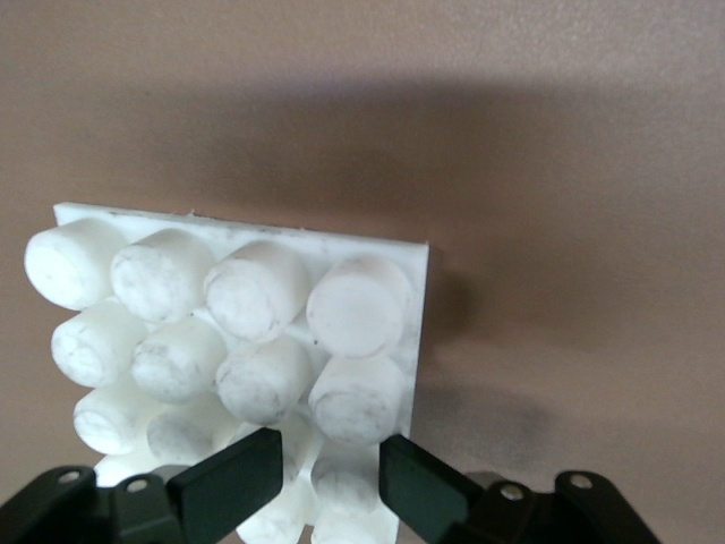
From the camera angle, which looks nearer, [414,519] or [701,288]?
[414,519]

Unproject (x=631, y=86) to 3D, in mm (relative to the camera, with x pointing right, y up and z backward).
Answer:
(68, 48, -110)

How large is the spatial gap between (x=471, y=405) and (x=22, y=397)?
0.23 meters

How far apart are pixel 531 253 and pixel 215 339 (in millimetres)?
105

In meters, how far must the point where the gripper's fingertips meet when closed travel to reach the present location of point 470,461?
0.05

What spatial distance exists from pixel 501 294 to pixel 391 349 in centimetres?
4.3

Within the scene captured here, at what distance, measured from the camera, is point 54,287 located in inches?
5.36

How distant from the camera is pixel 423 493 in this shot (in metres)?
0.11

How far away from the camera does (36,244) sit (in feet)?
0.43

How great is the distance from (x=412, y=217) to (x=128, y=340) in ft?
0.34

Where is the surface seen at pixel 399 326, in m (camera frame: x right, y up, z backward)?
(0.009, -0.014, -0.118)

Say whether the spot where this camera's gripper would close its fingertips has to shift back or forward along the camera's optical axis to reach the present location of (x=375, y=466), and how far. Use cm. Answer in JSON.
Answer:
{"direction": "back", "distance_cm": 2.5}

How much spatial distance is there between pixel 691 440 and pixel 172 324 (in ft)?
0.57

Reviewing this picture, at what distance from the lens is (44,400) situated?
0.22 metres

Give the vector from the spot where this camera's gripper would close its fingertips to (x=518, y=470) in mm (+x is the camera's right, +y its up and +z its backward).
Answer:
(69, -15, -1)

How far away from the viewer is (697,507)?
5.95 inches

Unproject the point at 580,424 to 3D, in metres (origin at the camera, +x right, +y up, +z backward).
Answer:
(0.074, -0.052, -0.150)

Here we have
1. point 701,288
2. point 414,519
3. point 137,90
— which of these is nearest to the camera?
point 414,519

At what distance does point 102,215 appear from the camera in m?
0.14

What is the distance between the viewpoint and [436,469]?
114mm

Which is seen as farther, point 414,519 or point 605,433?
point 605,433

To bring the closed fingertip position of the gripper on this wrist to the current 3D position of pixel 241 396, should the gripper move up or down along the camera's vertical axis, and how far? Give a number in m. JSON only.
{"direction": "up", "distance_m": 0.022}

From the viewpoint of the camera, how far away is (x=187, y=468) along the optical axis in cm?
11.5

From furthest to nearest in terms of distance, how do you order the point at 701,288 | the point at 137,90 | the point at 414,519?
the point at 137,90 → the point at 701,288 → the point at 414,519

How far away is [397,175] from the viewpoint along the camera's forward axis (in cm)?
13.5

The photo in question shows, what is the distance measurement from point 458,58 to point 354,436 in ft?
0.36
